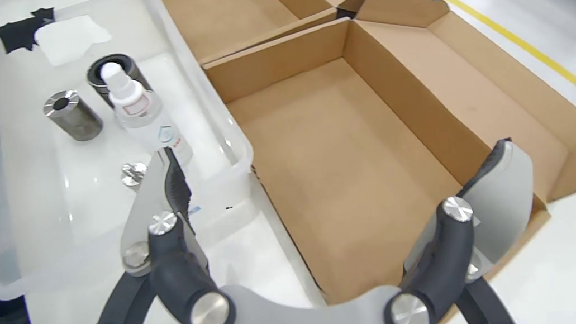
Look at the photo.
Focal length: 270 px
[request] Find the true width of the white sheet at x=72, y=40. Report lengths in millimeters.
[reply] 46 millimeters.
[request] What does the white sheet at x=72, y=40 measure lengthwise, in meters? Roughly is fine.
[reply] 0.07 meters.
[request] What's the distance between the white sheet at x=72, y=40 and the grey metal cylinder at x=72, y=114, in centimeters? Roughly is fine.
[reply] 11 centimeters.
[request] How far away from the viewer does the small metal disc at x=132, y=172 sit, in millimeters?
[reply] 248 millimeters.
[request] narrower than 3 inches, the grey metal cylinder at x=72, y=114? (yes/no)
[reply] Yes.
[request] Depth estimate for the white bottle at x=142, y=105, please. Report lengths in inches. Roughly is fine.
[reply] 9 inches.
